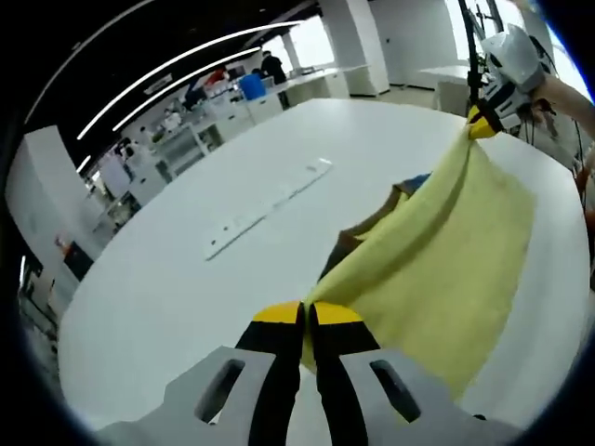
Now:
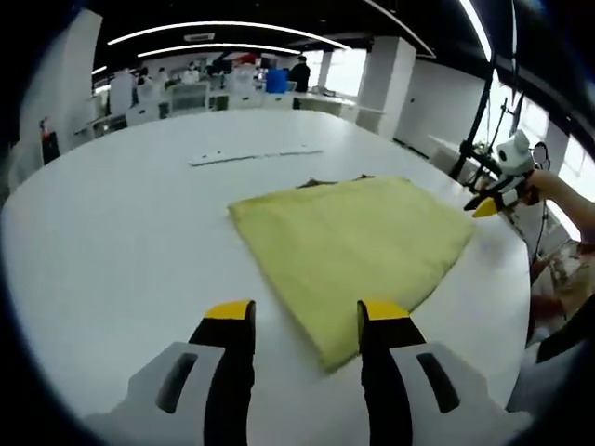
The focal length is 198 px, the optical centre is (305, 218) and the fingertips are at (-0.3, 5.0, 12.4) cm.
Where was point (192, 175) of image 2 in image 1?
[213, 269]
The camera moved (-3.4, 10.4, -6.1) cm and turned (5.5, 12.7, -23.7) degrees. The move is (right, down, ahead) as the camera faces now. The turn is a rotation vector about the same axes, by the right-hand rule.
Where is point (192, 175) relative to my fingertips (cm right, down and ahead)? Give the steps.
In image 1: (213, 269)
Lens distortion: too large to triangulate
Depth ≈ 27.8 cm
Right of the camera ≈ -18.4 cm
Down from the camera ≈ -7.0 cm
From the fingertips = (right, down, depth) − fingertips = (-18.4, -7.0, 27.8) − (-0.3, 5.0, 12.4) = (-18.1, -12.0, 15.4) cm
Between the fingers? no
